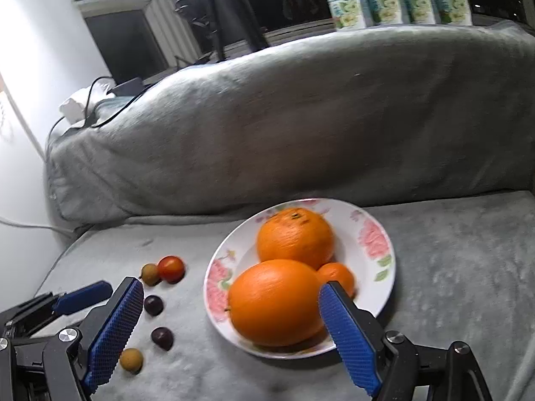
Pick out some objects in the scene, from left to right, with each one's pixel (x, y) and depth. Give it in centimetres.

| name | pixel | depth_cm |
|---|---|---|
| small brown round fruit | [131, 360] | 22.1 |
| small brown round fruit | [150, 275] | 31.3 |
| dark purple berry | [153, 305] | 27.6 |
| dark purple berry | [163, 337] | 23.5 |
| red cherry tomato | [171, 269] | 30.4 |
| orange fruit | [274, 303] | 15.5 |
| orange fruit | [303, 235] | 21.2 |
| orange fruit | [338, 272] | 19.5 |
| white floral plate | [363, 245] | 22.3 |

